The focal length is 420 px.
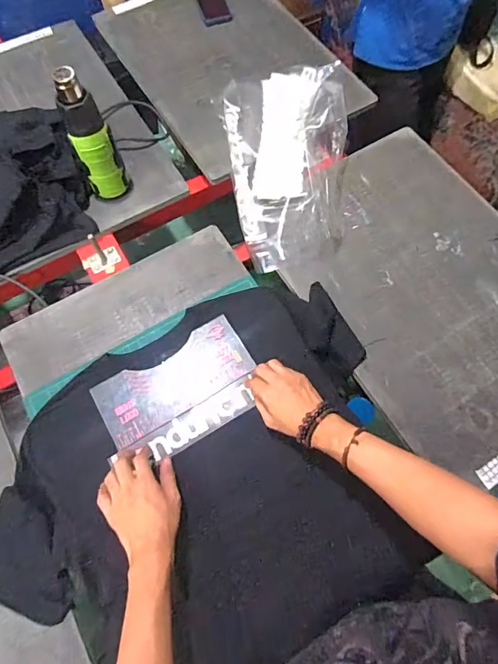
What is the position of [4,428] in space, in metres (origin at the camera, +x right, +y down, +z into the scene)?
(-0.407, 0.159, 0.714)

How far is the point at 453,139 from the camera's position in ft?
4.67

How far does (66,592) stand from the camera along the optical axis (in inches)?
24.22

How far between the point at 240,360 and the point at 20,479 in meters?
0.39

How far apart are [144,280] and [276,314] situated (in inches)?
10.19

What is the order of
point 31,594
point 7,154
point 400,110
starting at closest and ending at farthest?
point 31,594 → point 7,154 → point 400,110

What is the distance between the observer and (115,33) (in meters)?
1.05

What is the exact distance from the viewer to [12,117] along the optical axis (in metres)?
0.79

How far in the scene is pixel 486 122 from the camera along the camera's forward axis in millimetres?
1277

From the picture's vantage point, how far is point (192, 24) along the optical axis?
1062 mm

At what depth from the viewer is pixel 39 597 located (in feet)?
2.02

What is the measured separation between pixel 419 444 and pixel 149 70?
1.01 metres

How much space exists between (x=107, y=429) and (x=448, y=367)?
1.915 ft

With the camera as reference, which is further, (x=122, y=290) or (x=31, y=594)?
(x=122, y=290)

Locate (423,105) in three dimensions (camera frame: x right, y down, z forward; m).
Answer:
(0.614, -0.802, 1.460)

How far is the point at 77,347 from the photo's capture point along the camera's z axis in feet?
2.48

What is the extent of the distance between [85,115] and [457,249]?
72.2cm

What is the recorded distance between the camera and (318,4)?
1.70 metres

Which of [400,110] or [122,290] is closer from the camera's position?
[122,290]

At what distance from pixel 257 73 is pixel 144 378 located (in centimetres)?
74.8

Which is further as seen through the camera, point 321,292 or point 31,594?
point 321,292

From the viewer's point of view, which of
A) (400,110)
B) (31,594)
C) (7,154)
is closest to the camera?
(31,594)

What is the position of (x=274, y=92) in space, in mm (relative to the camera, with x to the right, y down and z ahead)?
(59, -545, 938)
